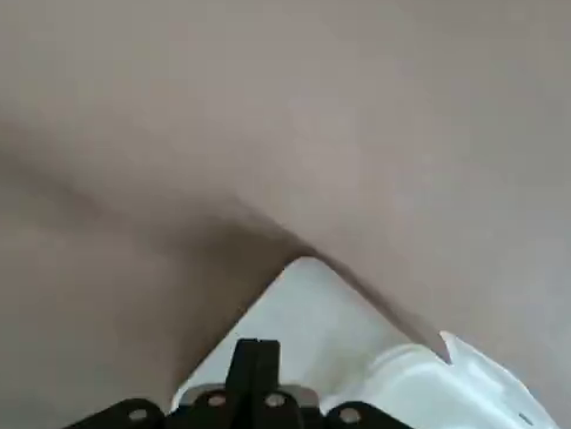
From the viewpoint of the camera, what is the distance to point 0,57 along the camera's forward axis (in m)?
0.185

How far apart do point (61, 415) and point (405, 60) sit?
11.04 inches

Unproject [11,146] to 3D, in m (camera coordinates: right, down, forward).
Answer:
(-0.120, -0.030, 0.198)

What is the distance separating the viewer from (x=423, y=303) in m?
0.334

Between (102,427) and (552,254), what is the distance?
1.226 ft

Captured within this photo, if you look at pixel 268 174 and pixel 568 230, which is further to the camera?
pixel 568 230

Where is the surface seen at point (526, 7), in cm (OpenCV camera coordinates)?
(14.4, -12.3, 27.0)

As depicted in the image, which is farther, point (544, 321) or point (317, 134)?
point (544, 321)

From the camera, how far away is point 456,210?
1.020ft

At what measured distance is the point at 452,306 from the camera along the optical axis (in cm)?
34.7

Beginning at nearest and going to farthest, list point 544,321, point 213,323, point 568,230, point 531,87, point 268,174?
point 268,174 → point 213,323 → point 531,87 → point 568,230 → point 544,321

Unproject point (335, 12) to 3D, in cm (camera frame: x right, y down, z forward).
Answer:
(2.5, -10.2, 22.9)

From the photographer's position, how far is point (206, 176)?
0.237m

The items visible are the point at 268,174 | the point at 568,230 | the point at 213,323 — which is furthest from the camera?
the point at 568,230

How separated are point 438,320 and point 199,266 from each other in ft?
0.646

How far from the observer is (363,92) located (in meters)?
0.252

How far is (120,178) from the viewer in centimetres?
22.1

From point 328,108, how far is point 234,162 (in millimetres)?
59

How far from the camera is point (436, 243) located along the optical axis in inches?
12.44

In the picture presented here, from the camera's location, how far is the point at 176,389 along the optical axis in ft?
0.921

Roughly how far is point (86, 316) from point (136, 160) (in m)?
0.090

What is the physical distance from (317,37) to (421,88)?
73 mm

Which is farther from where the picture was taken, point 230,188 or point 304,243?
point 304,243
